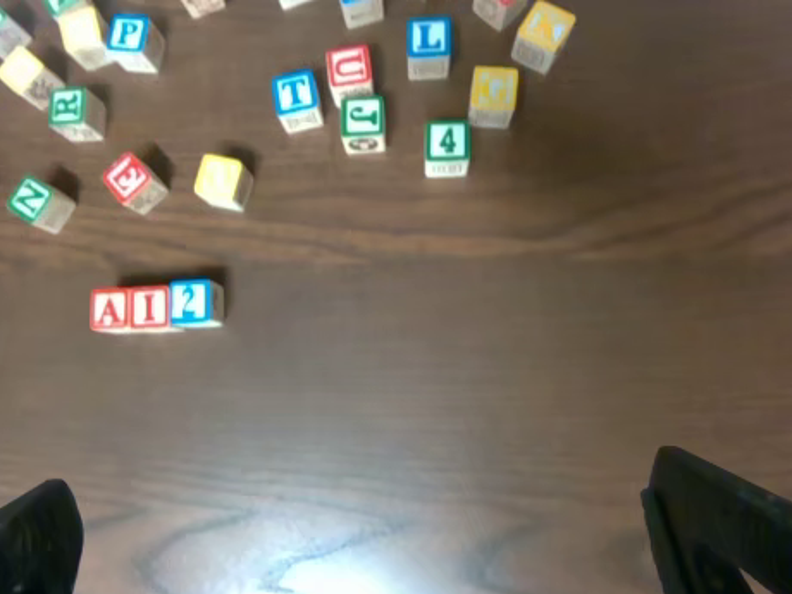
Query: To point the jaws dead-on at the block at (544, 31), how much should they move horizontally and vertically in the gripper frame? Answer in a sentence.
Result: That's 13.5 cm right and 8.5 cm up.
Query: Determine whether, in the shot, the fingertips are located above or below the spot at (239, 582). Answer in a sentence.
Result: In the shot, the fingertips are above the spot at (239, 582).
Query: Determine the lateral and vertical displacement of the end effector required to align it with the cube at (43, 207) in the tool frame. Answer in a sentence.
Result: It's 22.8 cm left and 3.3 cm down.
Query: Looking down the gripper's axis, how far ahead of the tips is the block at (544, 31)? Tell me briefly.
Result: Still 35.7 cm.
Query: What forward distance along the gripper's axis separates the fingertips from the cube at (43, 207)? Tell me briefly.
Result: About 33.6 cm, forward only.
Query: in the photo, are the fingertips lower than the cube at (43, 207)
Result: Yes.
